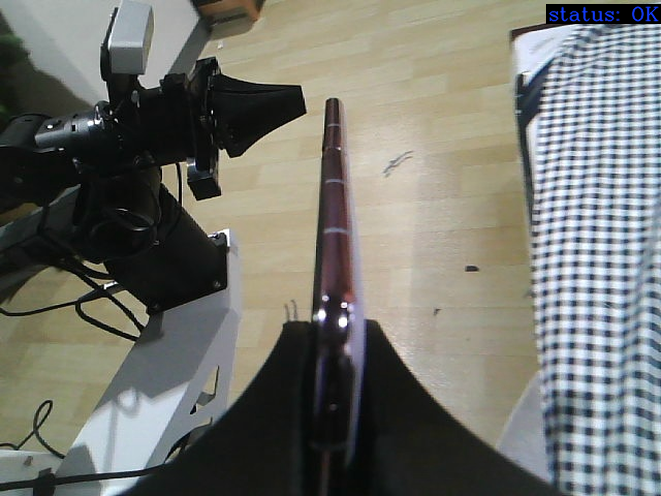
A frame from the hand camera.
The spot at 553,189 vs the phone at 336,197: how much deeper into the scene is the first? 27.2 inches
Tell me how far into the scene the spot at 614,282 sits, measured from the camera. 26.4 inches
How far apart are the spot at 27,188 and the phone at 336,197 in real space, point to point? 14.3 inches
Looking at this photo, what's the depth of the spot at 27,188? 15.8 inches
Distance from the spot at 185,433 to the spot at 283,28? 100.0 inches
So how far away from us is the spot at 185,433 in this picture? 17.6 inches
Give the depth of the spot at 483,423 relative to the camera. 45.0 inches
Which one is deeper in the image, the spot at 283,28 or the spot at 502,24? the spot at 283,28
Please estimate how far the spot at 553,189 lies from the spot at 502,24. 59.3 inches
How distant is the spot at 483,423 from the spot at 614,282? 23.3 inches
